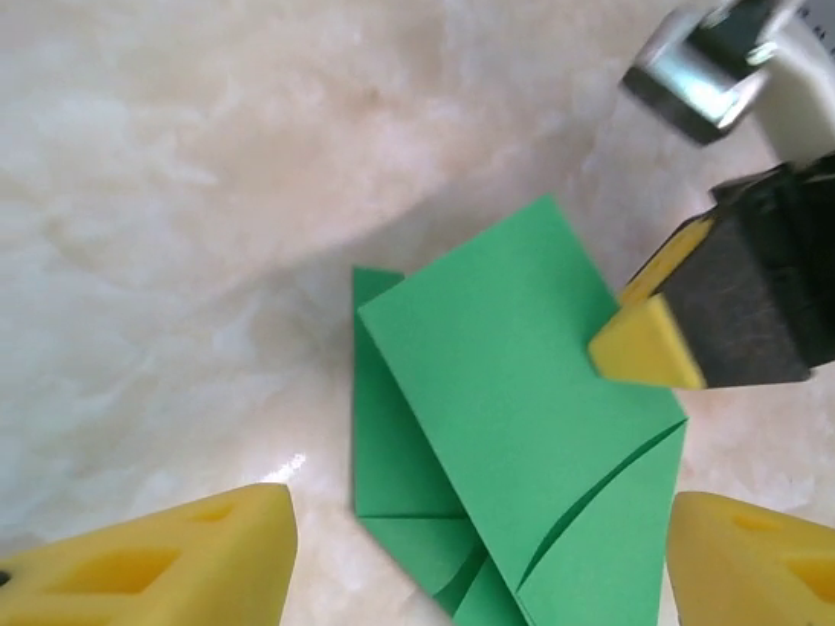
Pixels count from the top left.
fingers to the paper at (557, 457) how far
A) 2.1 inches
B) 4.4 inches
B
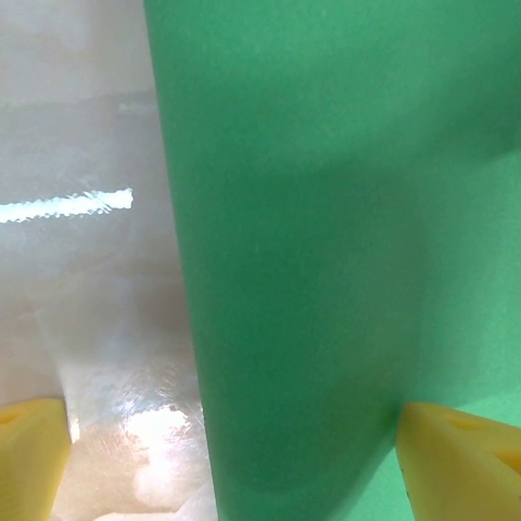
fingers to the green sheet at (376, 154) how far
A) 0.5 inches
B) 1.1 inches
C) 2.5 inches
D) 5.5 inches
C
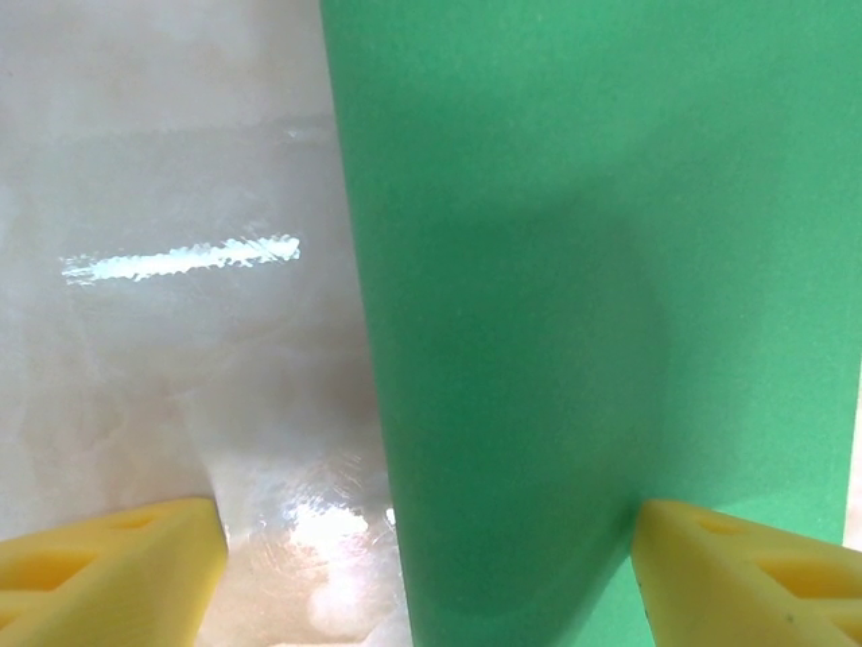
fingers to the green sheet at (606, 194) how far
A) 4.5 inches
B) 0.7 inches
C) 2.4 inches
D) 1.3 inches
C
